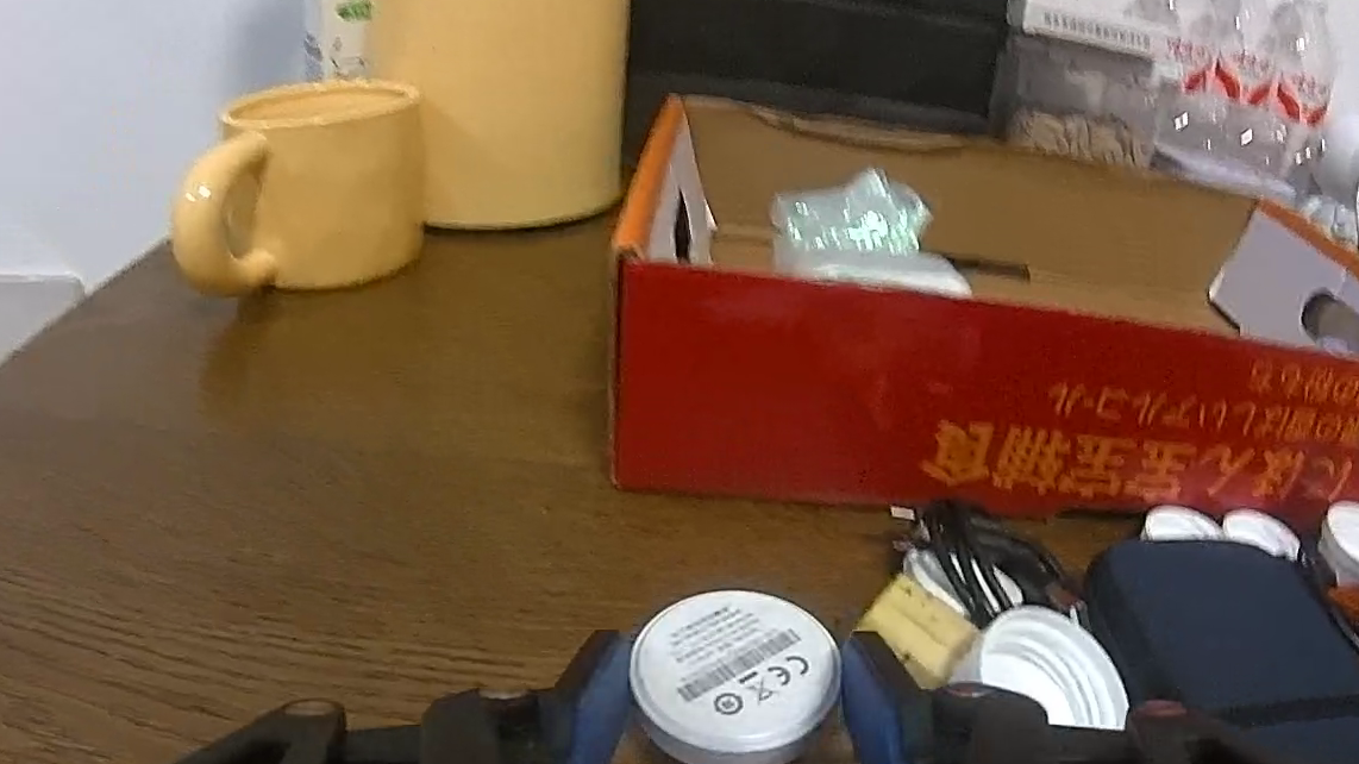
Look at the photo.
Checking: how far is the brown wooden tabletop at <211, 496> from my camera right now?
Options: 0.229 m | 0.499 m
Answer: 0.229 m
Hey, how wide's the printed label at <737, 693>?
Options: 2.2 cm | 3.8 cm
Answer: 2.2 cm
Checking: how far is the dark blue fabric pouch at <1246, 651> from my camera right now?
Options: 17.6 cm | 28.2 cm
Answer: 17.6 cm
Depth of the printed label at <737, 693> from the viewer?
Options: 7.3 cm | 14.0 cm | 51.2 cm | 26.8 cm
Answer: 14.0 cm
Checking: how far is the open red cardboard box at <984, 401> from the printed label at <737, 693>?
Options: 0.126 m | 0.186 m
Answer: 0.126 m
